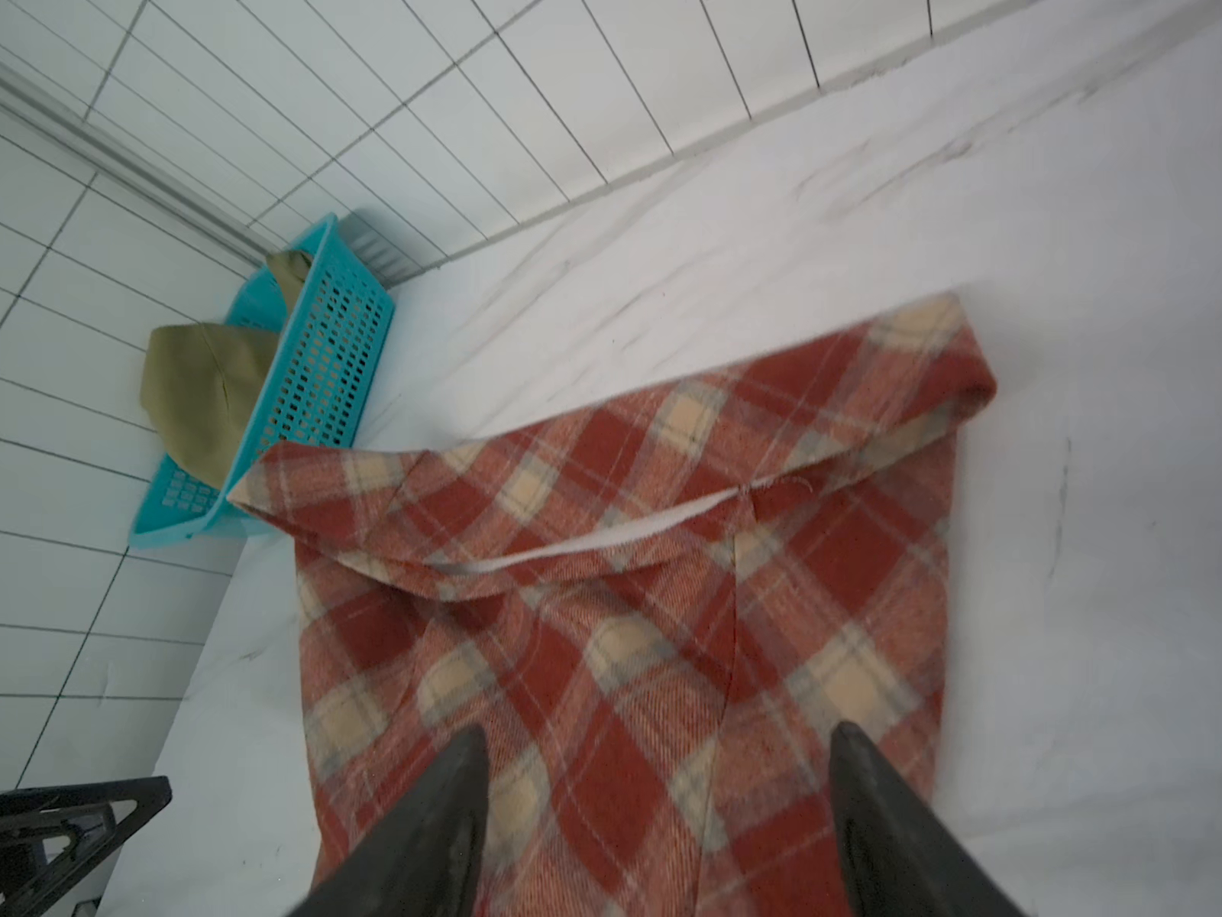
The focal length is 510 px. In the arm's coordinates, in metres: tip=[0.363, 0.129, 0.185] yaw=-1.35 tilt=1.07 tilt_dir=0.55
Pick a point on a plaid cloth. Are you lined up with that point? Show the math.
Plaid cloth: at (659, 666)
Where the gripper would land if it went straight down: (860, 763)
Gap right in the picture: about -0.092 m
Gap up in the picture: about 0.041 m
Picture right, in the arm's axes = (cos(yaw), sin(yaw)) = (cos(-1.35), sin(-1.35)) = (0.219, -0.976)
Picture up, in the arm's axes = (-sin(yaw), cos(yaw)) = (0.976, 0.219)
Move = gap right * picture right + gap up * picture up = -0.092 * (0.219, -0.976) + 0.041 * (0.976, 0.219) = (0.020, 0.099) m
Target = tip + move = (0.363, 0.129) + (0.020, 0.099) = (0.383, 0.228) m
Length of the move = sqrt(0.020^2 + 0.099^2) = 0.101 m
Lined up (within 0.02 m)? 0.101 >= 0.02, so no
